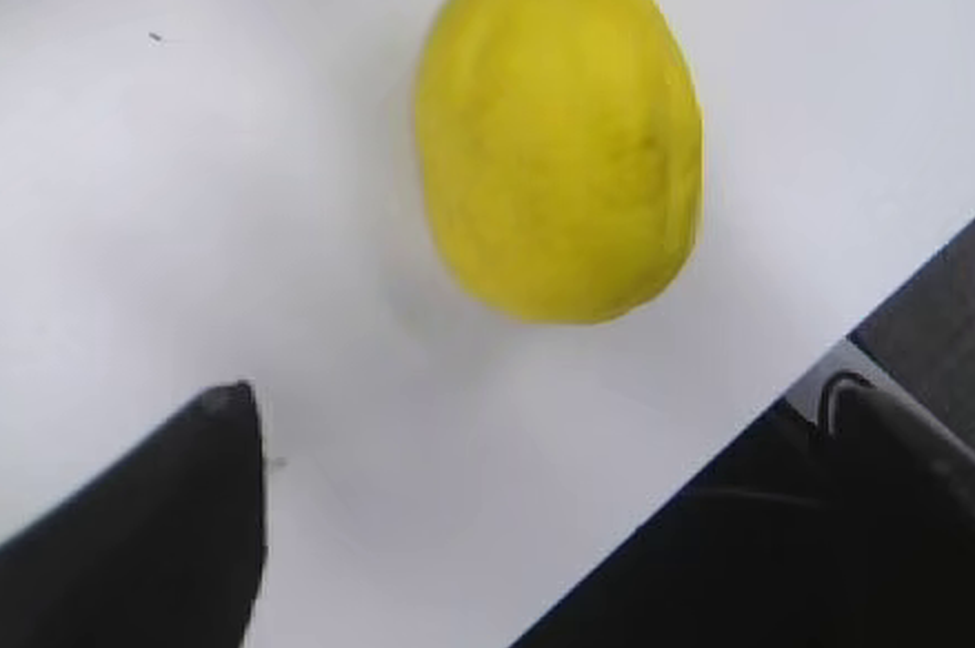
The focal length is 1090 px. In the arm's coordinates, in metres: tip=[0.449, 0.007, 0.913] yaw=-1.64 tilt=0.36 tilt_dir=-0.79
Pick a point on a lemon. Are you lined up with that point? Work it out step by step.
Lemon: pixel (554, 96)
Where the gripper would land: (394, 257)
Error right in the picture ≈ 0.021 m
Error up in the picture ≈ 0.040 m
Picture right, in the arm's axes = (cos(yaw), sin(yaw)) = (cos(-1.64), sin(-1.64)) = (-0.069, -0.998)
Picture up, in the arm's axes = (-sin(yaw), cos(yaw)) = (0.998, -0.069)
Move = error right · picture right + error up · picture up = 0.021 · (-0.069, -0.998) + 0.040 · (0.998, -0.069) = (0.038, -0.024) m
Goal = tip + move = (0.449, 0.007) + (0.038, -0.024) = (0.487, -0.017) m
Length of the move = √(0.038² + (-0.024)²) = 0.045 m
Lined up (within 0.02 m)? 0.045 ≥ 0.02, so no
